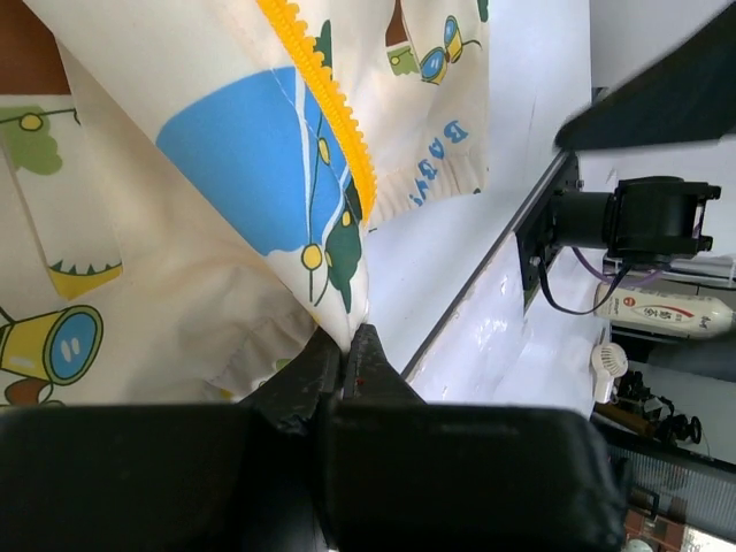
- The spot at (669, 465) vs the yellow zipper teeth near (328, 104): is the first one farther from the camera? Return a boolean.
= True
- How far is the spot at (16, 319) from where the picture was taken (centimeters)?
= 13.0
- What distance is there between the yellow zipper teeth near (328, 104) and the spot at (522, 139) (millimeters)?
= 389
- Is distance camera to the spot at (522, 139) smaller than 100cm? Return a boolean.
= True
